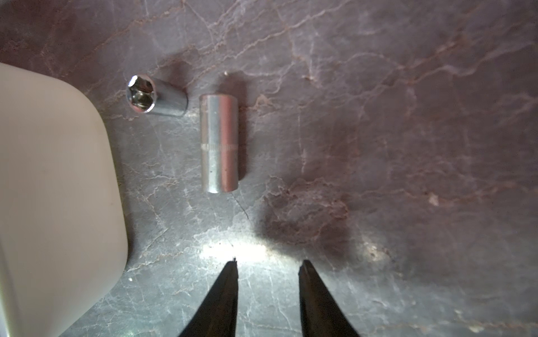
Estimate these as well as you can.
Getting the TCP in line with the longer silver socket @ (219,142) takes 2.4 cm to the left and 5.5 cm up.
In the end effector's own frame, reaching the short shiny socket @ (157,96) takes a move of 5.4 cm to the left, 7.5 cm up and 3.4 cm forward.
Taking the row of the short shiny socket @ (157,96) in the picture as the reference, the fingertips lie below it.
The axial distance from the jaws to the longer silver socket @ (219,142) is 2.7 cm.
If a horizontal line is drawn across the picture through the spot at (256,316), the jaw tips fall above it.
